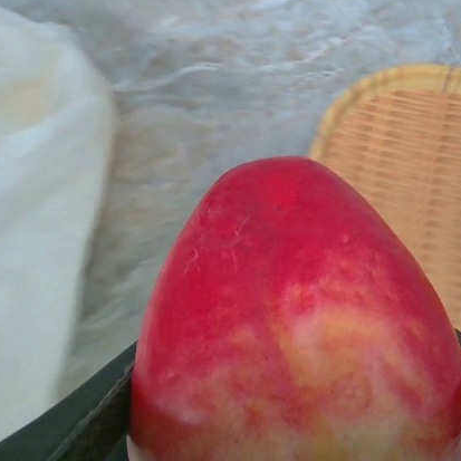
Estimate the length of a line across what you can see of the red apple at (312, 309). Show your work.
True size ≈ 5.2 cm
Edge pixels: (147, 309), (443, 309)
Size in pixels = 443 - 147 = 296 px
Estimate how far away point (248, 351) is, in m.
0.064
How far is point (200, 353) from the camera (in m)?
0.065
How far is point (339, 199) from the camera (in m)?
0.087
